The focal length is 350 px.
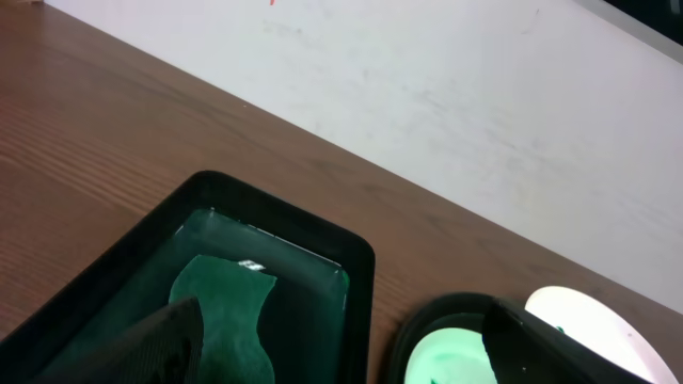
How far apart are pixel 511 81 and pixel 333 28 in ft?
0.929

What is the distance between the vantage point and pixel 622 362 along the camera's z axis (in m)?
0.400

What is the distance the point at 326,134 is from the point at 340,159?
60mm

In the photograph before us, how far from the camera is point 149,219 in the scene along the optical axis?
26.5cm

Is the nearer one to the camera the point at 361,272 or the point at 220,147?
the point at 361,272

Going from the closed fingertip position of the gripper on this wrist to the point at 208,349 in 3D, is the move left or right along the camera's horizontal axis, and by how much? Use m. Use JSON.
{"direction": "left", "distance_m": 0.080}

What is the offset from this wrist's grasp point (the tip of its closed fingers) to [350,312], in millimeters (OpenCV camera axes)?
(7, 74, 216)

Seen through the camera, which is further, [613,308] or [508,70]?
[613,308]

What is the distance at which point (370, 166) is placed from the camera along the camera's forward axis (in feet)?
1.965

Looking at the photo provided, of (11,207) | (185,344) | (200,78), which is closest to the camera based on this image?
(185,344)

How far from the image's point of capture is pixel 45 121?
0.339m

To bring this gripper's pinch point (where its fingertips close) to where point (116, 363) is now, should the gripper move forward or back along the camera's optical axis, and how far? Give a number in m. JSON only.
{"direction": "back", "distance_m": 0.035}

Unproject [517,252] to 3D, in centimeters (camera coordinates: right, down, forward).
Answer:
(29.7, 10.3, 59.1)

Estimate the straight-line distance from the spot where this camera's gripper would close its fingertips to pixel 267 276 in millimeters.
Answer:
190

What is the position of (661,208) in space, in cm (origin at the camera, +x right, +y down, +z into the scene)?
(57.1, 3.0, 61.7)

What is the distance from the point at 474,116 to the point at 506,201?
0.179 metres

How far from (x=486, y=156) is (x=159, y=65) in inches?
21.87

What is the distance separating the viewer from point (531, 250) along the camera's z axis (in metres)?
0.624

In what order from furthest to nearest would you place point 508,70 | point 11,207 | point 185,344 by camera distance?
point 508,70, point 11,207, point 185,344

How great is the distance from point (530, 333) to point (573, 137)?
60.7 cm

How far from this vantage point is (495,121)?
22.08 inches

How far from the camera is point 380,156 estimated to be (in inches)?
24.04

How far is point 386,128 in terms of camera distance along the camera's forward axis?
0.583 metres

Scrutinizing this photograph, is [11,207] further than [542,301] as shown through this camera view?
No

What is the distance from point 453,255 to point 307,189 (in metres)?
0.222

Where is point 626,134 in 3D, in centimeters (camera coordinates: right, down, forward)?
(45.8, -9.2, 55.4)

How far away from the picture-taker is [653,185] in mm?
595
